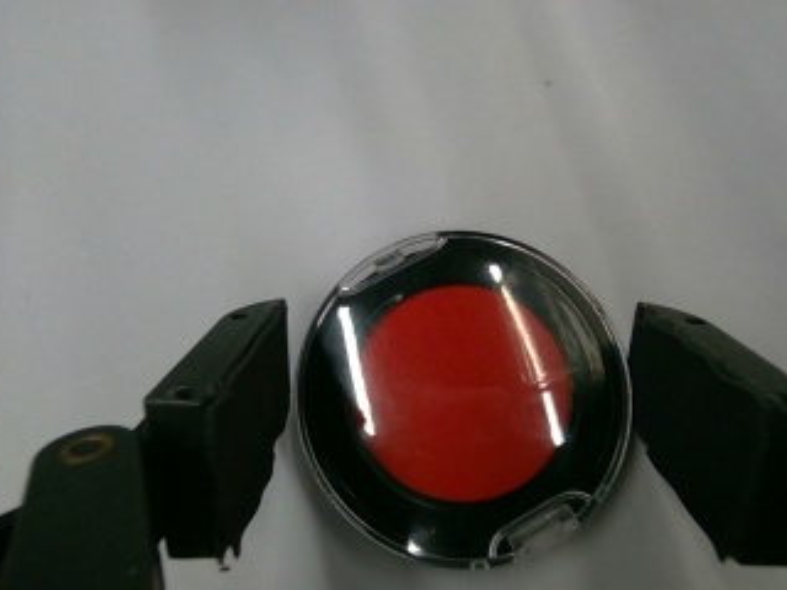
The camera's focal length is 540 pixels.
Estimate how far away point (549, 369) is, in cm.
8.4
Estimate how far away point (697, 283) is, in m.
0.115
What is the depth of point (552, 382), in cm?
8.4
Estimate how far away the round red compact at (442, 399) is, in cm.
8.7
